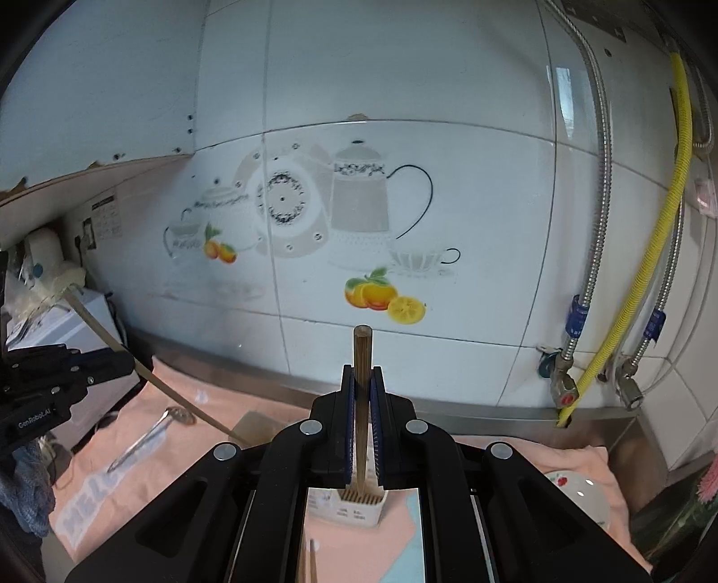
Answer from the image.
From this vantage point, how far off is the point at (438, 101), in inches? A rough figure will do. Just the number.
8

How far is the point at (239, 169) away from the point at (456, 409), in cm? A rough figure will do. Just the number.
44

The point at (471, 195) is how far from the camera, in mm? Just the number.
251

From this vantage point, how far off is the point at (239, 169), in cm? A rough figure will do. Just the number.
30

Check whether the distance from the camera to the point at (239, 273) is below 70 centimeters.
yep

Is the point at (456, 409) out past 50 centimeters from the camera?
nope

